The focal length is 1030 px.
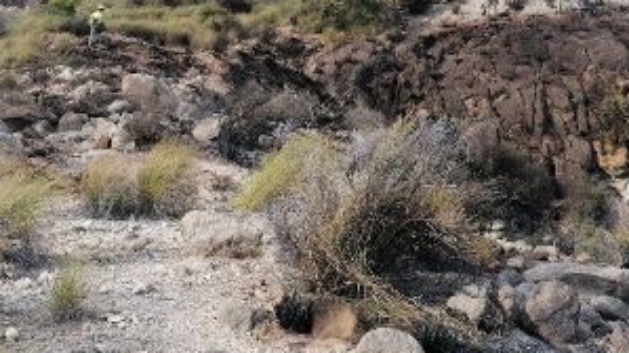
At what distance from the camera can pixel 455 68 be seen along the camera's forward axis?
19.9m

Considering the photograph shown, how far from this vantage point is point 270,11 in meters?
22.3

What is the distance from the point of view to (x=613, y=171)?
18127 mm

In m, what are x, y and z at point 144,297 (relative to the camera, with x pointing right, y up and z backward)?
(-1.20, -0.85, -7.27)

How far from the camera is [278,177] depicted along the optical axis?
9.57 meters

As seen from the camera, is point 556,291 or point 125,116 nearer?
point 556,291

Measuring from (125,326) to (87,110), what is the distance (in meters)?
7.76

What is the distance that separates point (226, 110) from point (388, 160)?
25.3ft

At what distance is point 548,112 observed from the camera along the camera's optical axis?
61.3ft

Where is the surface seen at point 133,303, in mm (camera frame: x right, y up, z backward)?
(-1245, -872, -7114)

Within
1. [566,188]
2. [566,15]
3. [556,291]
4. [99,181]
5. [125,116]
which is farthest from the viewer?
[566,15]

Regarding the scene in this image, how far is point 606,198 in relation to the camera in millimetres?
17091

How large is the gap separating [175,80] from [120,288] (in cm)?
954

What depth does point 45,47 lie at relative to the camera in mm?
17469

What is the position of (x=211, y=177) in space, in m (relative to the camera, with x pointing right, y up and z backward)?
(-1.13, -0.01, -11.29)

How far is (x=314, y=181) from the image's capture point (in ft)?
25.2

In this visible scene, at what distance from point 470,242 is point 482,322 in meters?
1.38

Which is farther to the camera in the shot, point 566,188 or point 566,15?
point 566,15

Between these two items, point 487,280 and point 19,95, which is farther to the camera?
point 19,95

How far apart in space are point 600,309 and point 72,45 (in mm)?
11558

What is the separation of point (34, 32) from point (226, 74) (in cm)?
373

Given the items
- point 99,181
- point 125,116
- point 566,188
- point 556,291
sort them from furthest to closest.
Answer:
point 566,188 → point 125,116 → point 99,181 → point 556,291

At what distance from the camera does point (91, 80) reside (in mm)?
15459
